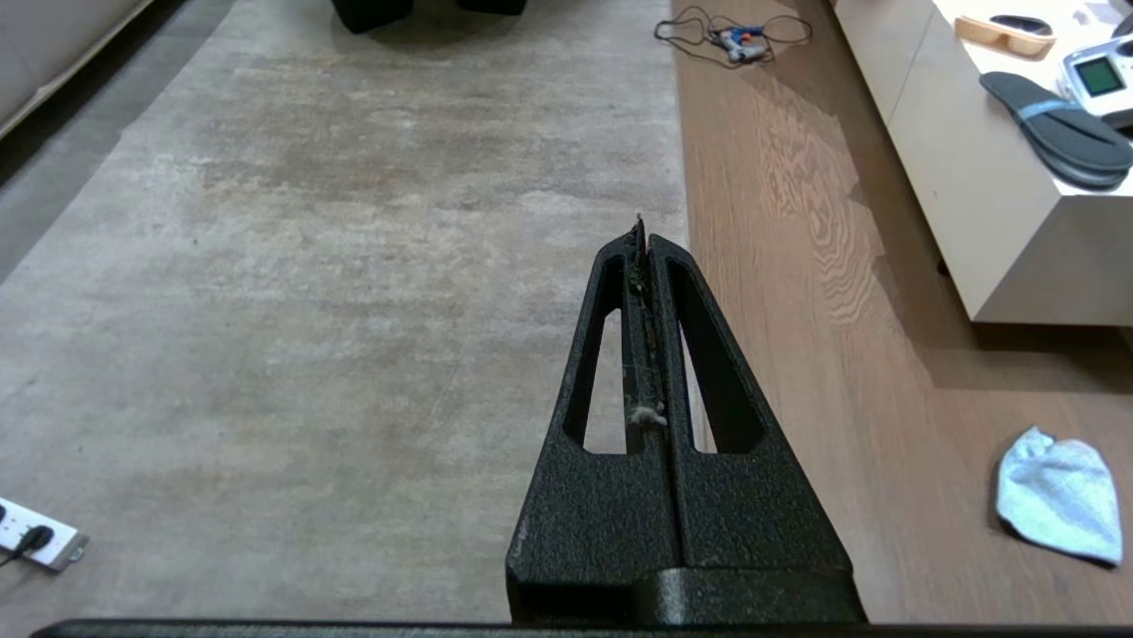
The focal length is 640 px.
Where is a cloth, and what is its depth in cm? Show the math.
Pixel: (1059, 493)
Edges: (1049, 549), (1081, 441)
Span in pixels = √((1081 − 1049)² + (549 − 441)²) = 113 px
True span ≈ 18.1 cm
Distance = focal length × true span ÷ span in pixels = 640 × 18.1 ÷ 113 = 102.5 cm
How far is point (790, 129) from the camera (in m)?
1.658
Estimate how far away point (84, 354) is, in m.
1.203
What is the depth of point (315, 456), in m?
1.074
